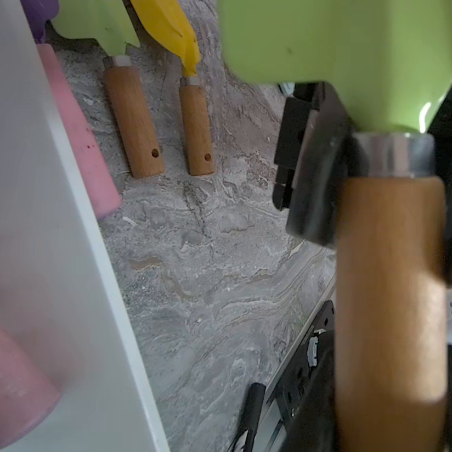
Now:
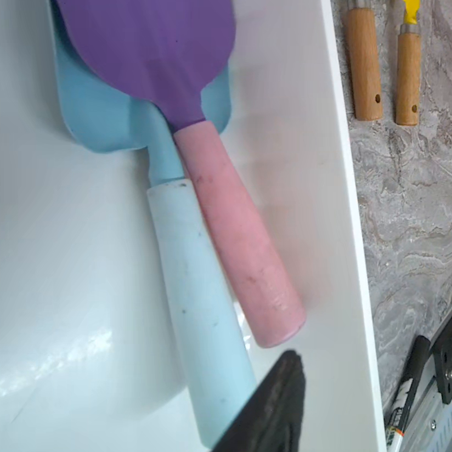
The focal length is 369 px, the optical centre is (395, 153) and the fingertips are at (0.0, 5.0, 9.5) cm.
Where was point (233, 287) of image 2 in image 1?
out of view
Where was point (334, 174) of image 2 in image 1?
[76, 242]
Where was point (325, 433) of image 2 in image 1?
out of view
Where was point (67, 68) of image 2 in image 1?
out of view
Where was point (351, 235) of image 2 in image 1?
[105, 300]
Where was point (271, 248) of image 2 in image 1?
out of view
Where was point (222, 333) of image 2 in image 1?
out of view
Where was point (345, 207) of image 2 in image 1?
[94, 274]
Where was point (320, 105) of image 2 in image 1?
[47, 174]
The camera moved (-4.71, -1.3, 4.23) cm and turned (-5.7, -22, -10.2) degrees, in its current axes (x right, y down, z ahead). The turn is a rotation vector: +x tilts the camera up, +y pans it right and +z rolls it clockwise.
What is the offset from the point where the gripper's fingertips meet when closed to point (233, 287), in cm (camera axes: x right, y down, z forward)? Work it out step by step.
In image 1: out of view, so can't triangulate
Depth by eye ≈ 16.3 cm
Right of the camera ≈ -7.1 cm
Down from the camera ≈ 5.5 cm
From the fingertips = (right, down, depth) - fingertips = (-7.1, 5.5, 16.3) - (0.0, 5.0, 9.5) = (-7.1, 0.5, 6.8) cm
Is that point where the fingertips would close? no
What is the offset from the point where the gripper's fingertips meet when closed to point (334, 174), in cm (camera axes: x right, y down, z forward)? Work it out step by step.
In image 1: (76, 242)
Lens distortion: small
Without the rotation = (76, 242) rotated by (5.7, 22, 10.2) degrees = (266, 155)
Disparity in x = 266 - 334 = -68 px
Pixels from centre = 266 - 395 = -129 px
Depth = (focal length * move right - pixels from centre * move ahead) / disparity = (369 * (-4.71) - (-129) * 4.23) / (-68) = (-1737.99 - (-545.67)) / (-68) = -1192.32 / (-68) = 17.5 cm
Right of the camera = (x - centre x) * depth / focal length = (334 - 395) * 17.5 / 369 = -2.9 cm
Down from the camera = (y - centre y) * depth / focal length = (174 - 153) * 17.5 / 369 = 1.0 cm
From the fingertips = (right, down, depth) - fingertips = (-2.9, 1.0, 17.5) - (0.0, 5.0, 9.5) = (-2.9, -4.0, 8.0) cm
Is that point where the fingertips would close? no
